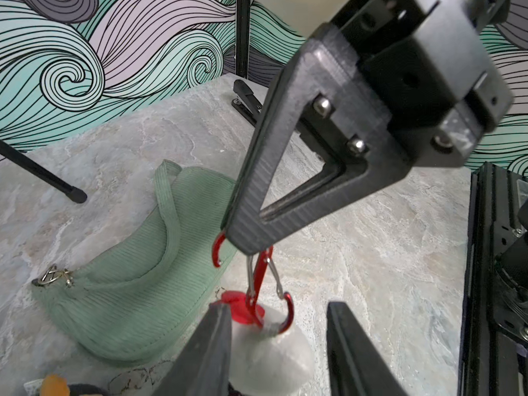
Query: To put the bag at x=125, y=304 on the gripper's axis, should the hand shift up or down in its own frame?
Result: To aim directly at the bag at x=125, y=304, the end effector must shift, in its own frame, down.
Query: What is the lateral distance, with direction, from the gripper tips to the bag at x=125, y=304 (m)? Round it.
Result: For the fingers to line up with the bag at x=125, y=304, the hand should shift 0.18 meters left.
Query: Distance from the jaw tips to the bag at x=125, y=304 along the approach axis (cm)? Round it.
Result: Along the tool axis, the bag at x=125, y=304 sits beyond the tool tip by 14 centimeters.
